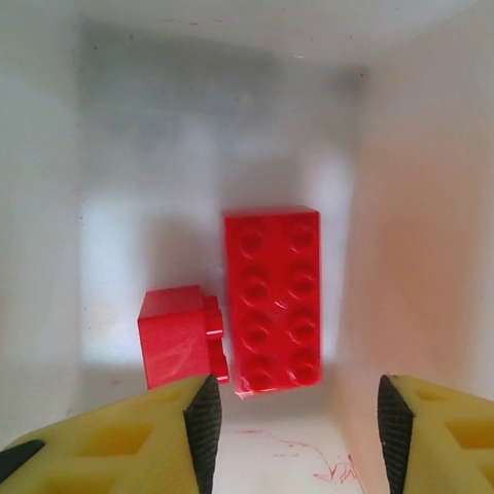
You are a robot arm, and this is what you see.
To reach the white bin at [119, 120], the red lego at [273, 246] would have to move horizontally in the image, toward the left.
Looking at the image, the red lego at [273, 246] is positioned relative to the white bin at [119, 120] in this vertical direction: down.
